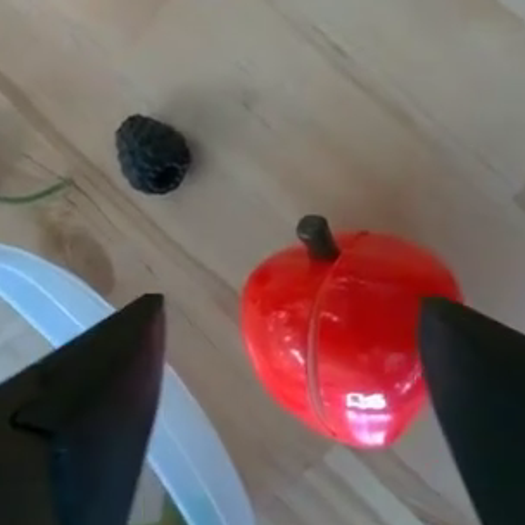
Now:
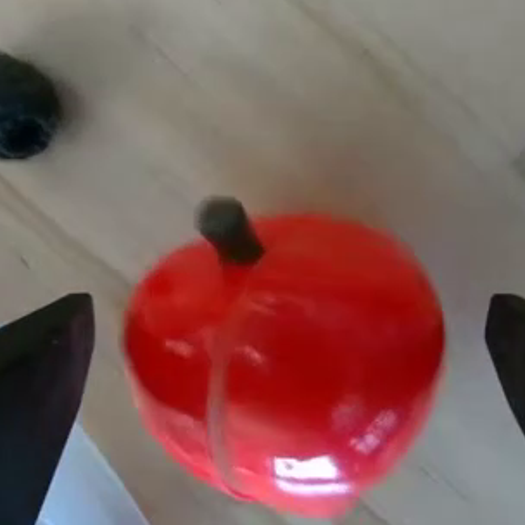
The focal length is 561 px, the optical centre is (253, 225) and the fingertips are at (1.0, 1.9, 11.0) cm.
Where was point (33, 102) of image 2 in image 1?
[174, 153]
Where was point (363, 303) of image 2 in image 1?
[408, 286]
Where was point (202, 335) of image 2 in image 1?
[299, 306]
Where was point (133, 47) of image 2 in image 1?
[243, 115]
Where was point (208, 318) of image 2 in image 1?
[302, 295]
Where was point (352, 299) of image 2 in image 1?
[400, 284]
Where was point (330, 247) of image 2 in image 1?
[385, 248]
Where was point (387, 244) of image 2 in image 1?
[424, 251]
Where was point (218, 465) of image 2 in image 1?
[310, 395]
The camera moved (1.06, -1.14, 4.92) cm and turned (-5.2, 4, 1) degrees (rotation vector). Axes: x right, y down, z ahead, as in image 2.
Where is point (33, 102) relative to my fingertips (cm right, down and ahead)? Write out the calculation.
Match in image 1: (174, 153)
Lens distortion: small
Corrected for the turn = (174, 153) rotated by (5.2, -4, -1) degrees = (130, 101)
Parallax in x = 130 − 33 = 97 px
Pixels from centre = 130 − 253 = -123 px
Depth = (focal length × move right − pixels from centre × move ahead) / parallax = (561 × 1.06 − (-123) × 4.92) / 97 = (594.66 − (-605.16)) / 97 = 1199.82 / 97 = 12.4 cm
Right of the camera = (x − centre x) × depth / focal length = (33 − 253) × 12.4 / 561 = -4.9 cm
Down from the camera = (y − centre y) × depth / focal length = (102 − 225) × 12.4 / 561 = -2.7 cm
Offset = (right, down, depth) − fingertips = (-4.9, -2.7, 12.4) − (1.0, 1.9, 11.0) = (-5.9, -4.6, 1.4) cm
Between the fingers? no
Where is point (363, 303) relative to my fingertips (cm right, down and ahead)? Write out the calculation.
Match in image 1: (408, 286)
Lens distortion: small
Corrected for the turn = (408, 286) rotated by (5.2, -4, -1) degrees = (366, 232)
Parallax in y = 232 − 303 = -71 px
Pixels from centre = 232 − 225 = 7 px
Depth = (focal length × move down − pixels from centre × move ahead) / parallax = (561 × (-1.14) − 7 × 4.92) / (-71) = (-639.54 − 34.44) / (-71) = -673.98 / (-71) = 9.5 cm
Right of the camera = (x − centre x) × depth / focal length = (363 − 253) × 9.5 / 561 = 1.9 cm
Down from the camera = (y − centre y) × depth / focal length = (303 − 225) × 9.5 / 561 = 1.3 cm
Offset = (right, down, depth) − fingertips = (1.9, 1.3, 9.5) − (1.0, 1.9, 11.0) = (0.9, -0.6, -1.5) cm
Between the fingers? maybe
